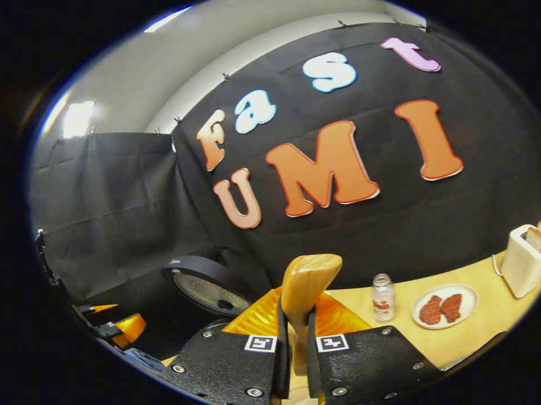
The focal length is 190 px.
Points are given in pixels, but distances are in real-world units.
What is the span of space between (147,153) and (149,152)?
0.059 ft

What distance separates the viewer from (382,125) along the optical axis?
1.549 ft

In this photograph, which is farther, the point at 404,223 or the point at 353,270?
the point at 353,270

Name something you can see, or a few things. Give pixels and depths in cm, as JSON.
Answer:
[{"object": "wooden spoon", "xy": [305, 287], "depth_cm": 8.9}]

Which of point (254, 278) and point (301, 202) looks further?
point (254, 278)

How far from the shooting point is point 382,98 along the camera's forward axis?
17.53 inches

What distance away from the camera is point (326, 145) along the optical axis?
1.934 ft

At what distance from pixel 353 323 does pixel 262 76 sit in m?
1.020

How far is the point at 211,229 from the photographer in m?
1.128

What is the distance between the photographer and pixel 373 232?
1.834ft

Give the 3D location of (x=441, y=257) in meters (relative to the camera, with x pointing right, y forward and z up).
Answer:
(0.622, 0.407, -0.236)

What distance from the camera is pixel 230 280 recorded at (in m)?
0.299

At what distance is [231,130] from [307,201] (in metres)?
0.571

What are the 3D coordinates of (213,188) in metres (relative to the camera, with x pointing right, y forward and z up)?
(-0.331, 1.013, 0.094)

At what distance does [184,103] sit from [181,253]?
4.287ft

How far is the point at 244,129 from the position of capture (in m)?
0.800

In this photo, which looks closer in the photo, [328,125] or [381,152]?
[381,152]

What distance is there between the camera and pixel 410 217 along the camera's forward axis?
47.6 cm
